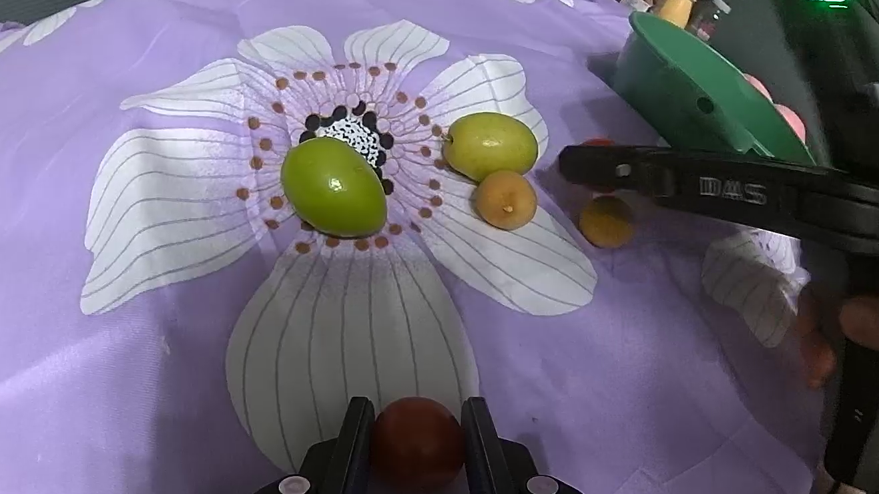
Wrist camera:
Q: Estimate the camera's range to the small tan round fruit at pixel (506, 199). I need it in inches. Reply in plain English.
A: Seen from the camera, the small tan round fruit at pixel (506, 199) lies at a depth of 6.5 in.
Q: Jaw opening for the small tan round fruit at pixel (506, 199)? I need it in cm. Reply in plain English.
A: The physical width of the small tan round fruit at pixel (506, 199) comes out to 2.6 cm.
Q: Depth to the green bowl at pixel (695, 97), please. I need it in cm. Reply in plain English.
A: The distance from the camera to the green bowl at pixel (695, 97) is 17.5 cm.
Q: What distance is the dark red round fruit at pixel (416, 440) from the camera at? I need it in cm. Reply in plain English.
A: The camera is separated from the dark red round fruit at pixel (416, 440) by 10.3 cm.
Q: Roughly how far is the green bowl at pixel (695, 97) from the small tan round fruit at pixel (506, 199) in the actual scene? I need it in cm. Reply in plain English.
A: The distance from the green bowl at pixel (695, 97) to the small tan round fruit at pixel (506, 199) is 14.3 cm.
